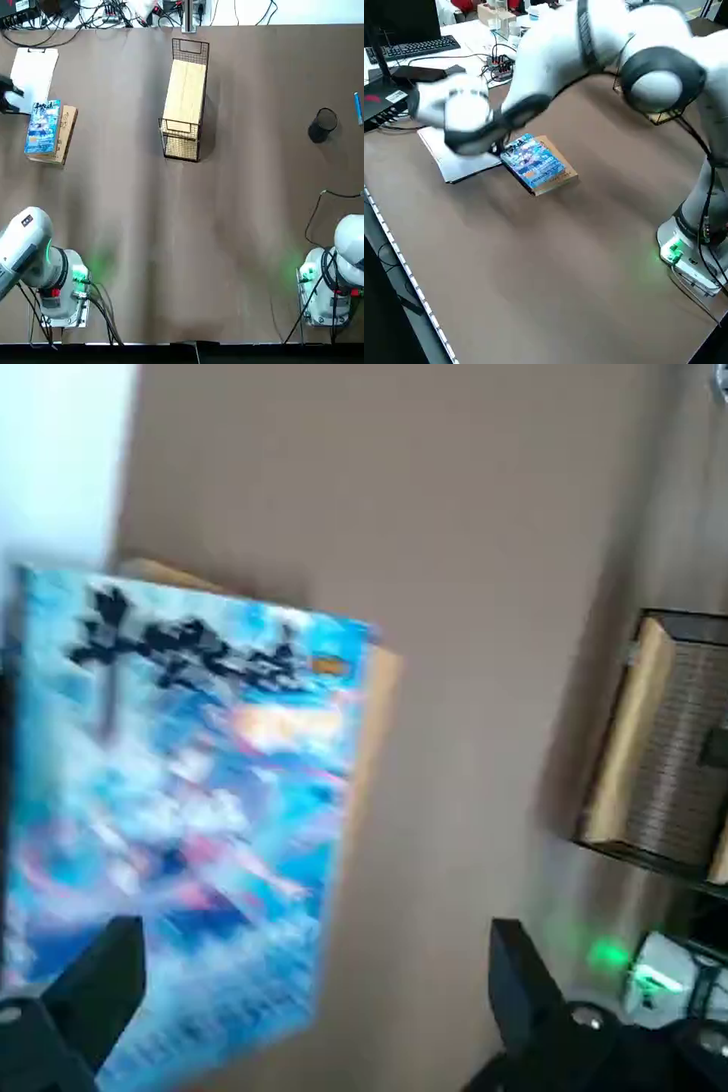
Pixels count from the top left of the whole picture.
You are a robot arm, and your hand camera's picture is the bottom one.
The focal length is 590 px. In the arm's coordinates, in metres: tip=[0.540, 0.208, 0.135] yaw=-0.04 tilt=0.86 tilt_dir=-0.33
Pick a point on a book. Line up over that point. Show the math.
Book: at (184, 821)
Spot straight below the gripper: (138, 814)
Gap right in the image ≈ 0.017 m
Gap up in the image ≈ -0.010 m
Image right, in the arm's axes = (cos(yaw), sin(yaw)) = (cos(-0.04), sin(-0.04)) = (0.999, -0.040)
Image up, in the arm's axes = (-sin(yaw), cos(yaw)) = (0.040, 0.999)
Move = gap right × image right + gap up × image up = 0.017 × (0.999, -0.040) + (-0.010) × (0.040, 0.999) = (0.017, -0.011) m
Target = tip + move = (0.540, 0.208) + (0.017, -0.011) = (0.557, 0.197) m
Length of the move = √(0.017² + (-0.011)²) = 0.02025 m
Lined up before moving (within 0.02 m)? 0.02025 ≥ 0.02, so no
